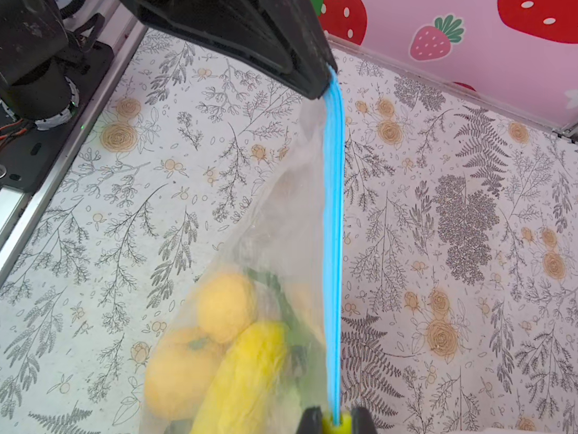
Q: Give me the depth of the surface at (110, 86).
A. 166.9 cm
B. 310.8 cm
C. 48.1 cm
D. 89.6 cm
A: C. 48.1 cm
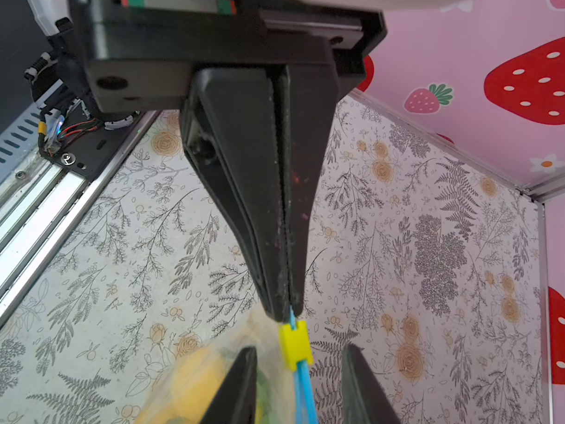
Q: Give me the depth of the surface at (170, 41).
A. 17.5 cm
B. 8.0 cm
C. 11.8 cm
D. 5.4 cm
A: B. 8.0 cm
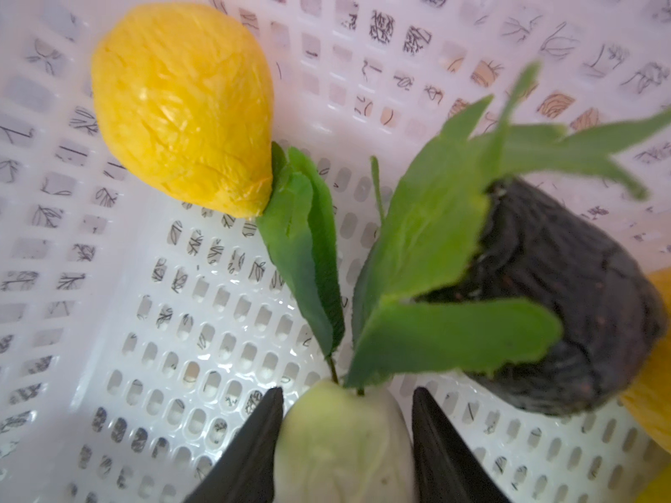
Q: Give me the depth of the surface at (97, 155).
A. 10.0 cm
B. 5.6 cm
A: A. 10.0 cm
